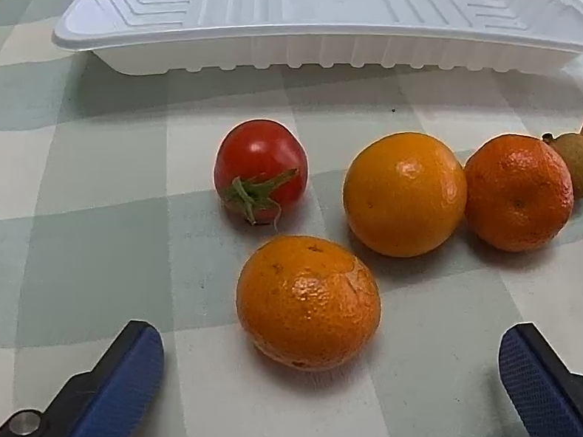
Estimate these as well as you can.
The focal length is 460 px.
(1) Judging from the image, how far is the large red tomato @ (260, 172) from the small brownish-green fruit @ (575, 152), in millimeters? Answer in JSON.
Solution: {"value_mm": 123}
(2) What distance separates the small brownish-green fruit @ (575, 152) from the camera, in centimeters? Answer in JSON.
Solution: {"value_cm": 16.4}
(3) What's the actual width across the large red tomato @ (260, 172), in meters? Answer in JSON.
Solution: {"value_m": 0.032}
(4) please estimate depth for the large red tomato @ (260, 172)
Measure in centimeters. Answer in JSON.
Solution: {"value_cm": 14.5}
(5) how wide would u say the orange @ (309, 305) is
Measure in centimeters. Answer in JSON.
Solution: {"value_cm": 3.8}
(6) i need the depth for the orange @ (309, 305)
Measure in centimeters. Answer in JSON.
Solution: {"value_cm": 11.0}
